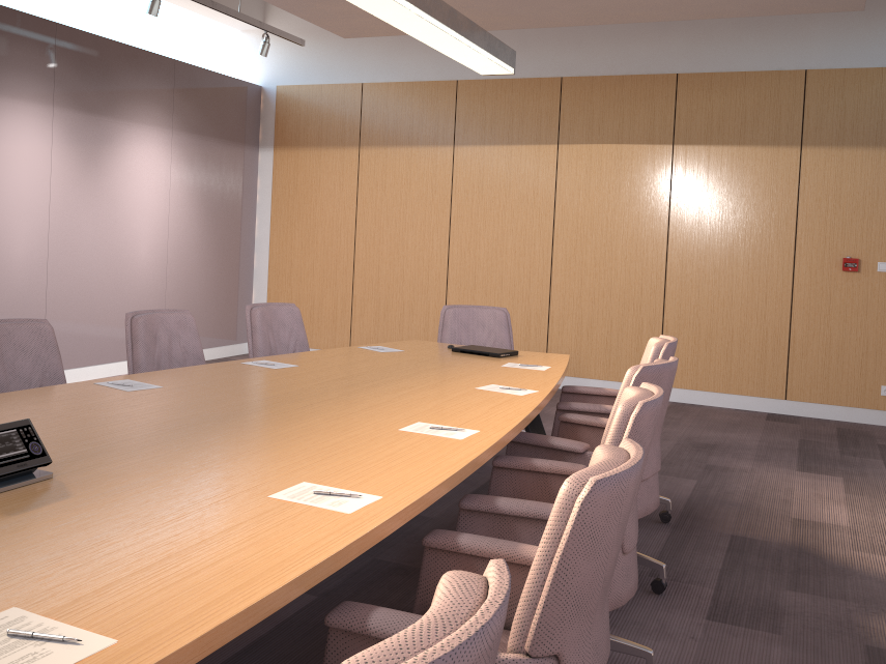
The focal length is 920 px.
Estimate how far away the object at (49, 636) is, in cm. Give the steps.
Edges: (6, 632), (82, 640)
Actual size ≈ 11.7 cm
Apparent size = sqrt((82 - 6)^2 + (640 - 632)^2) = 76 px
Distance from the camera = focal length * actual size / apparent size = 920 * 11.7 / 76 = 141.6 cm
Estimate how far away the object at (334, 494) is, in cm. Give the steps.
Edges: (313, 492), (361, 495)
Actual size ≈ 11.8 cm
Apparent size = sqrt((361 - 313)^2 + (495 - 492)^2) = 48 px
Distance from the camera = focal length * actual size / apparent size = 920 * 11.8 / 48 = 226.2 cm
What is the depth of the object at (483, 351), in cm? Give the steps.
Edges: (448, 346), (518, 355)
Actual size ≈ 40.8 cm
Apparent size = sqrt((518 - 448)^2 + (355 - 346)^2) = 71 px
Distance from the camera = focal length * actual size / apparent size = 920 * 40.8 / 71 = 528.7 cm
